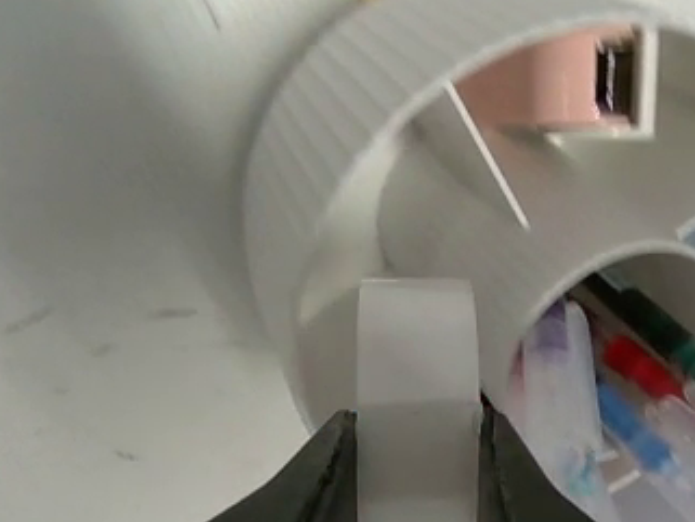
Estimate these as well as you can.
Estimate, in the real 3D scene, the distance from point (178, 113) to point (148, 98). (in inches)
0.4 inches.
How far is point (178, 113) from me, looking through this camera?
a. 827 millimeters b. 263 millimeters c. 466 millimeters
b
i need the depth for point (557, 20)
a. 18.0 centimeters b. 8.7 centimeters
a
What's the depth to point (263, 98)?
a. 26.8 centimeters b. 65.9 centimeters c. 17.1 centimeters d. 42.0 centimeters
a
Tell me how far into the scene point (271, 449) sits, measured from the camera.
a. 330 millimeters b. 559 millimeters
a
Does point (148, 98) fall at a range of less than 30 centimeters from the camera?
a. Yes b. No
a
